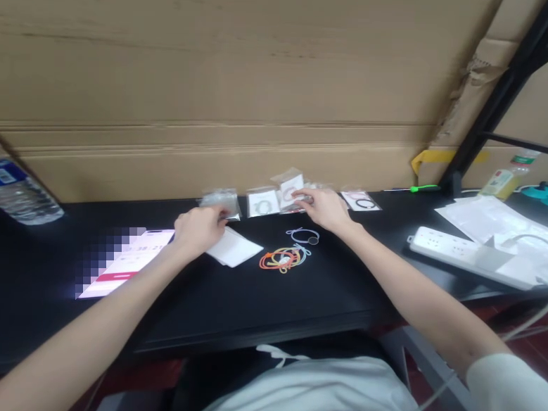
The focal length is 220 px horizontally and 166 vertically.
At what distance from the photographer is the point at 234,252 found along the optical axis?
0.402 meters

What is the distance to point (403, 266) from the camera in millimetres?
284

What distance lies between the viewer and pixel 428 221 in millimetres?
463

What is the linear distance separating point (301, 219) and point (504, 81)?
601 millimetres

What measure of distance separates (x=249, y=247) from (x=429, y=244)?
33.1 centimetres

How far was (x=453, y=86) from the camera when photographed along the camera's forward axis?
40.4cm

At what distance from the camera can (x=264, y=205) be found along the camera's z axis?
20.64 inches

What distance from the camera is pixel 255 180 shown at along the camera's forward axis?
545 millimetres

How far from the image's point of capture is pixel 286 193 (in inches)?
20.25

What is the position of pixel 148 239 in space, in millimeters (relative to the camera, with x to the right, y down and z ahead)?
(-224, 80, 451)

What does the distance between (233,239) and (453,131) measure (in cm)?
59.2

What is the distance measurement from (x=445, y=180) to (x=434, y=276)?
396 mm

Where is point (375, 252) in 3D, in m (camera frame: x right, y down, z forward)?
(0.155, 0.095, 0.313)

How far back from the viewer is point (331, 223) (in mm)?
371

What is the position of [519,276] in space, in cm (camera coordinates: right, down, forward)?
(38.8, 15.0, 28.7)

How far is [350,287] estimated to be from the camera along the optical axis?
0.338m

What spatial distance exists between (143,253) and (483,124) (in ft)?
2.665

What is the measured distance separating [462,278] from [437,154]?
407mm

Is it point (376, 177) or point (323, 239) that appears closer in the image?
point (323, 239)
